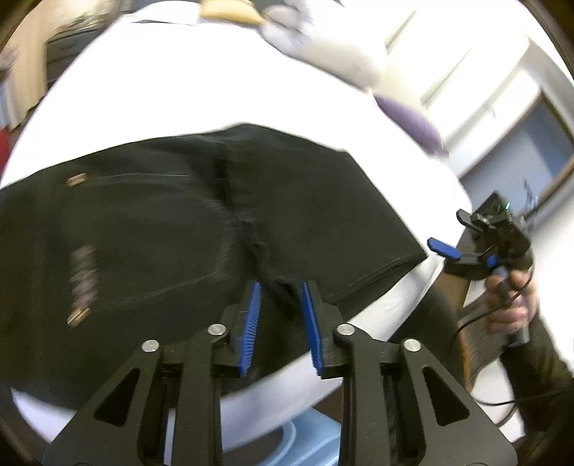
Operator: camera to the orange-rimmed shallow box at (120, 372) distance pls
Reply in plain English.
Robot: The camera can't see the orange-rimmed shallow box from here.
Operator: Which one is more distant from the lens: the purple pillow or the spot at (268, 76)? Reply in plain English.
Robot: The purple pillow is deeper.
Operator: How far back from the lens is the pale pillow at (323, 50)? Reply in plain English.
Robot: The depth is 74.4cm.
